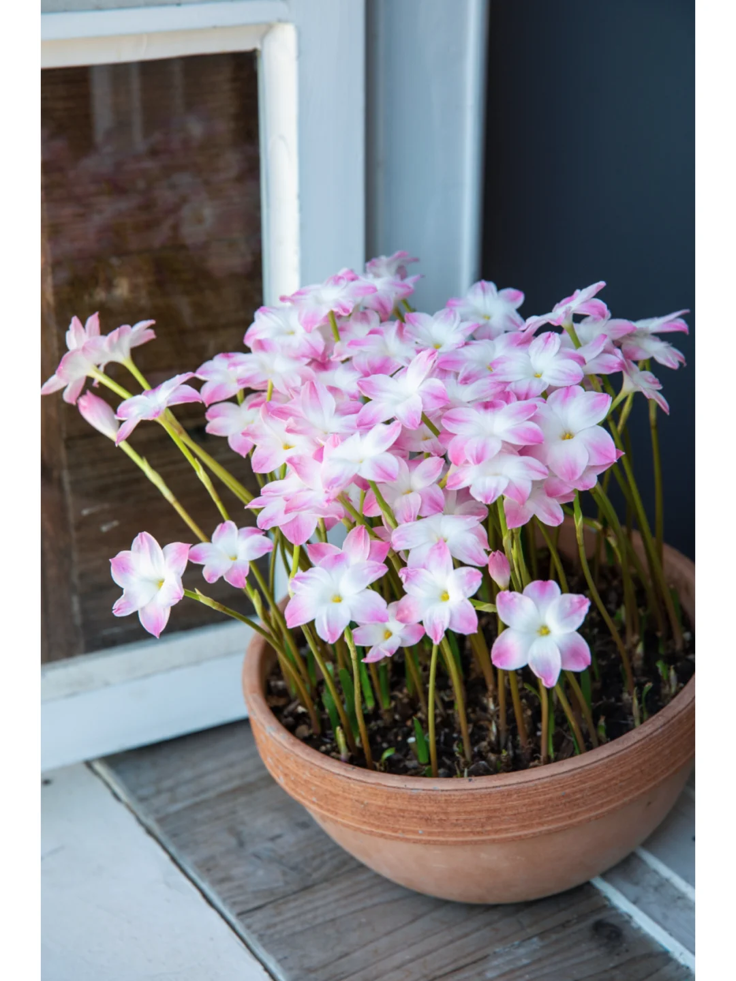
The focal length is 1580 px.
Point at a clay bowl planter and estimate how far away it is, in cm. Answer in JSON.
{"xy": [494, 808], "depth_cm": 93.6}
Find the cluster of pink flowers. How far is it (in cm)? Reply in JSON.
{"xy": [396, 453], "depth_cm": 90.3}
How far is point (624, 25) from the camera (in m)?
1.214
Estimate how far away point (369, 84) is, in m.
1.132
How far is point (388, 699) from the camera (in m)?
1.031
